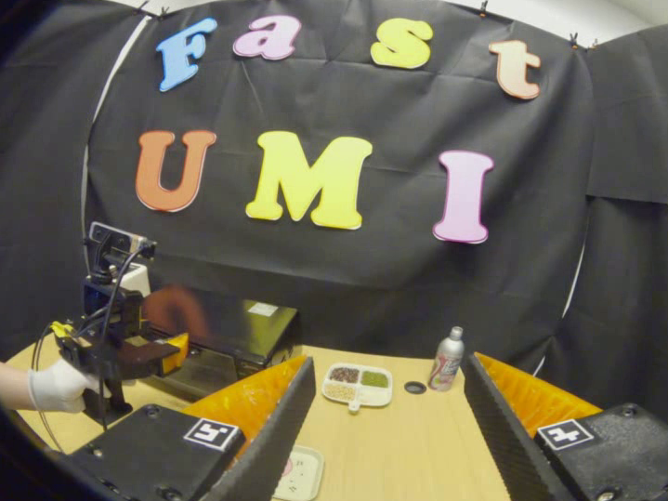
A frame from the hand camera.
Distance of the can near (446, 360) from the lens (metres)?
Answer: 0.589
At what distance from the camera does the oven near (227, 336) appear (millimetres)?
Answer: 480
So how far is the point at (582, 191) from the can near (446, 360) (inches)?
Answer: 28.5
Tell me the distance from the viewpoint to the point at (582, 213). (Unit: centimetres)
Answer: 67.3
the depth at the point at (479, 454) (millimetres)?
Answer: 373
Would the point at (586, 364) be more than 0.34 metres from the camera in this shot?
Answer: yes
